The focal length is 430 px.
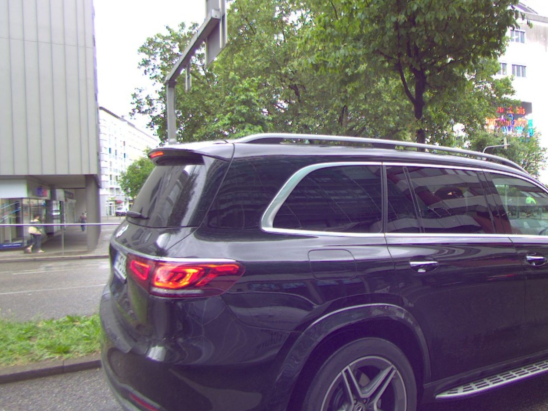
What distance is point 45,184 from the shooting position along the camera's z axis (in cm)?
2839

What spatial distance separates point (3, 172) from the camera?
21201mm

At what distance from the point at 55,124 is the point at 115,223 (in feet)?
69.5

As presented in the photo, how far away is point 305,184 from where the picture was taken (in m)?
2.26

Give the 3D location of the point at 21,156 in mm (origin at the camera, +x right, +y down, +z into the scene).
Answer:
(-11425, -2158, 20930)

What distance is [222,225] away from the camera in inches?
82.8

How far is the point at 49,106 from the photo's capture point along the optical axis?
69.9 feet

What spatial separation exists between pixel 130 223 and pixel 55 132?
70.6 feet

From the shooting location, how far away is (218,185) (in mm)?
2150

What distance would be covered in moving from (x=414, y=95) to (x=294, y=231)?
512 centimetres

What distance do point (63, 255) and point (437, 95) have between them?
12.1 metres

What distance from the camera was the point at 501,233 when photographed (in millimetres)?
2990

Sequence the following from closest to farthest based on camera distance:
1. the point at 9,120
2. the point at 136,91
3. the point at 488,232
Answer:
the point at 488,232
the point at 9,120
the point at 136,91

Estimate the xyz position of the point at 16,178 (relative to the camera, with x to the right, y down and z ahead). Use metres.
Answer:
(-11.81, -1.22, 21.30)

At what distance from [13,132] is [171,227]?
22.0 m

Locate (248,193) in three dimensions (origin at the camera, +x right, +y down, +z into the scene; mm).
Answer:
(-124, -59, 2224)

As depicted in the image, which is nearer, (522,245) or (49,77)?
(522,245)

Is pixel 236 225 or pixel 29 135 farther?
pixel 29 135

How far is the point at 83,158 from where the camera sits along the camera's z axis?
2183 centimetres

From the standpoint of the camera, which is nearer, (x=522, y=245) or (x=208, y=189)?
(x=208, y=189)

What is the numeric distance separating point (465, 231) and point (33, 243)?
1027 inches

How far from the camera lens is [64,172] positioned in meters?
24.5

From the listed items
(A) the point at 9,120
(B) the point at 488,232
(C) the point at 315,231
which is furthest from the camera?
(A) the point at 9,120
